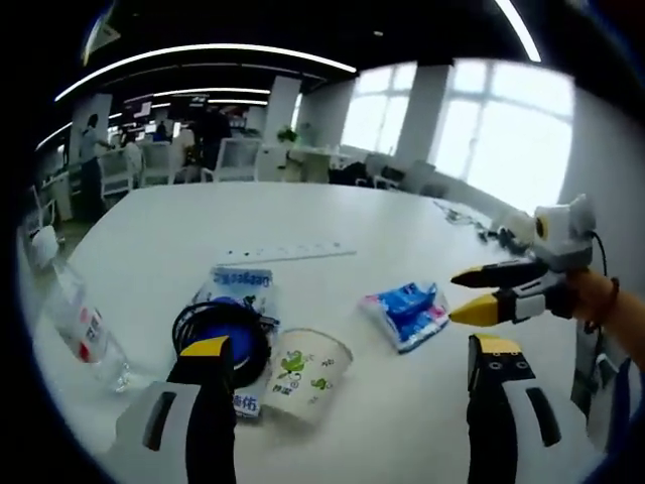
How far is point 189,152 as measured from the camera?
1.804 m

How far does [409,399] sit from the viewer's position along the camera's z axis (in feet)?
0.625

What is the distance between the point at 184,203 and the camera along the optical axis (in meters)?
0.518

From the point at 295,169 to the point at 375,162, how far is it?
209.5 cm

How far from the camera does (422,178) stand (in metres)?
1.927

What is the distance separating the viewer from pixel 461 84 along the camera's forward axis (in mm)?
1853

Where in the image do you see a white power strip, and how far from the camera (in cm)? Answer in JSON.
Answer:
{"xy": [287, 250], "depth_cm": 41.7}

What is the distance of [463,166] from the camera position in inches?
84.69

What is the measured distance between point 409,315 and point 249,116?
614.6 centimetres

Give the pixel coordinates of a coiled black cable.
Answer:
[217,328]

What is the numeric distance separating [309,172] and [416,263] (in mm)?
3573

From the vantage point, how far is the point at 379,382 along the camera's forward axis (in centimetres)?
20.9

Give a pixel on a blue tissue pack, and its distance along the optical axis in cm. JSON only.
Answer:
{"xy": [408, 313], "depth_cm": 29.3}

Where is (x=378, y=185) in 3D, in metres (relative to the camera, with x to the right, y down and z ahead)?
(0.411, -0.759, 2.440)

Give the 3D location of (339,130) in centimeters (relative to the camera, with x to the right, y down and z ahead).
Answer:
(-10.1, -260.4, 420.4)

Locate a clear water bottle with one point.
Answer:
(72, 313)

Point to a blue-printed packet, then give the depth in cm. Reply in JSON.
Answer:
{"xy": [237, 287], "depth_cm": 27.6}

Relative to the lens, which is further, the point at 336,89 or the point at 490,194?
the point at 336,89

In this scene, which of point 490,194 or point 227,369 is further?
point 490,194

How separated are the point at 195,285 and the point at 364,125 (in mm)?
4106

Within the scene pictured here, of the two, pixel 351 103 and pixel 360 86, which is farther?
pixel 351 103

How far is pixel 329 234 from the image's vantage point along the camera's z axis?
20.52 inches

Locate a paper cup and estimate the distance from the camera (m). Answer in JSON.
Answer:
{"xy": [302, 373], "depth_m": 0.149}
